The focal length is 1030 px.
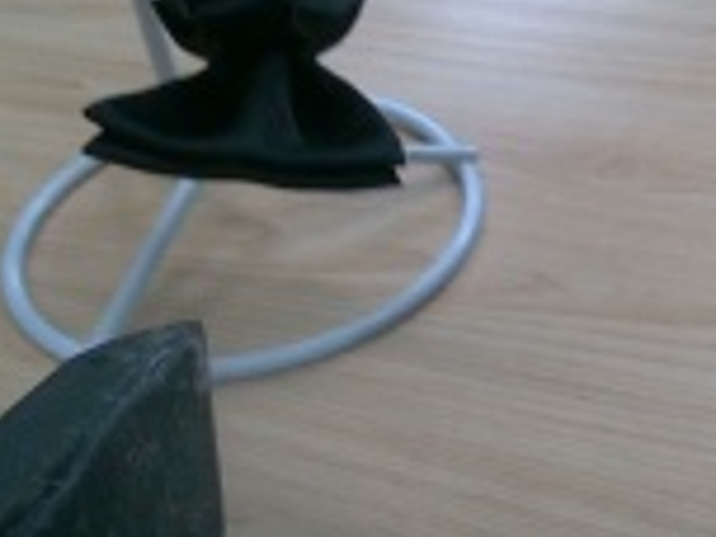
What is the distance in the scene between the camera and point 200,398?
0.319ft

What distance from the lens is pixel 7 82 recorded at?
406 millimetres

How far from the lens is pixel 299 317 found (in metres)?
0.274

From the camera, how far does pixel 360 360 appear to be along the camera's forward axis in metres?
0.257

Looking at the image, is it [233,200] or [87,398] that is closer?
[87,398]

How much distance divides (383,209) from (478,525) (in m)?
0.119

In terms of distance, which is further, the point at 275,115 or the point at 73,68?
the point at 73,68

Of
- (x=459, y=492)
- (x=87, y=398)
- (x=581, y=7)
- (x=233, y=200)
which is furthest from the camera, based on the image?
(x=581, y=7)

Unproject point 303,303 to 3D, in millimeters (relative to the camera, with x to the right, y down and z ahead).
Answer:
(-13, 10, 278)

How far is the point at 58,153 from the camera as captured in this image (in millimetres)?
360

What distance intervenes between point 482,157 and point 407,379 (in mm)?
98

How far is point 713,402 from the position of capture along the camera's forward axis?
0.227 metres

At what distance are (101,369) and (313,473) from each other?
0.146 m

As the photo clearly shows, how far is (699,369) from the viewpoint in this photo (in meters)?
0.236

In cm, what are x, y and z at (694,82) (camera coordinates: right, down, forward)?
(11.5, -6.4, 33.9)

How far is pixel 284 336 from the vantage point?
26.9cm

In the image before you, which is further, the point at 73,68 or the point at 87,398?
the point at 73,68

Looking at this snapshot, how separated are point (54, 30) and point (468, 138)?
0.194 meters

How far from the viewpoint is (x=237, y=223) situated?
1.031ft

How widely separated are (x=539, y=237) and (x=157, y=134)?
103 millimetres

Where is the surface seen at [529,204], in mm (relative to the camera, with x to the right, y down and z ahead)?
(51, -19, 298)

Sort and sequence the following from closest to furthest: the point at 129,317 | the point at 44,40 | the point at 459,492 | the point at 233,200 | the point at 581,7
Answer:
the point at 459,492 → the point at 129,317 → the point at 233,200 → the point at 581,7 → the point at 44,40

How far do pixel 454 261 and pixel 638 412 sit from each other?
0.071 metres
